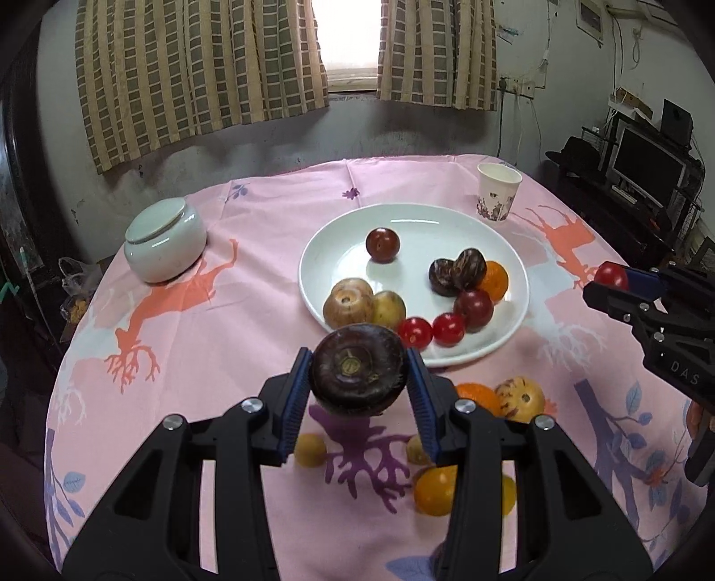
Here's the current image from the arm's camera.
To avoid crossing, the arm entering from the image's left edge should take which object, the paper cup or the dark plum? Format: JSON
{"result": "the dark plum"}
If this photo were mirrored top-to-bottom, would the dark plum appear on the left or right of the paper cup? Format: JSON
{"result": "left"}
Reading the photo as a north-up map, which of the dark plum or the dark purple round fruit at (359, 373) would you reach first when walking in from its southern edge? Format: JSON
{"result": "the dark purple round fruit"}
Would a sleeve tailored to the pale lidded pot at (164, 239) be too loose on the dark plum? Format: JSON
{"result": "yes"}
